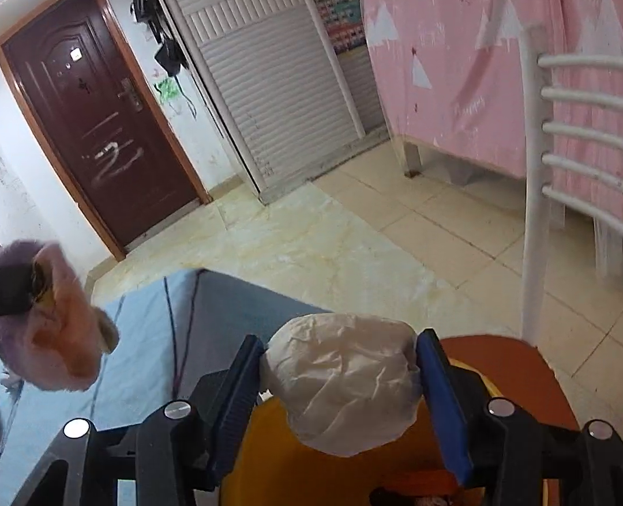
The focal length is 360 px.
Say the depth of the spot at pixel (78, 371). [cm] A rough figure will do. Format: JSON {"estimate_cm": 10}
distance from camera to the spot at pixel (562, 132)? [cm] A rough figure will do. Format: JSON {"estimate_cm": 26}
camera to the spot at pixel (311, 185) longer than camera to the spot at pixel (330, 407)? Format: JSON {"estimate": true}
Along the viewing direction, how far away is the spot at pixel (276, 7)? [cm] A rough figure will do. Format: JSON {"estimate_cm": 162}
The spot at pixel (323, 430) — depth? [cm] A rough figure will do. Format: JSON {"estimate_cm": 9}
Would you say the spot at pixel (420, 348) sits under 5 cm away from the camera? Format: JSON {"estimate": false}
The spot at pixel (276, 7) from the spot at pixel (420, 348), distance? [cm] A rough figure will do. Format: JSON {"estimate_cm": 207}
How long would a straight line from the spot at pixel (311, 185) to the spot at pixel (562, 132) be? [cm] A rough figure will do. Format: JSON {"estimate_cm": 189}
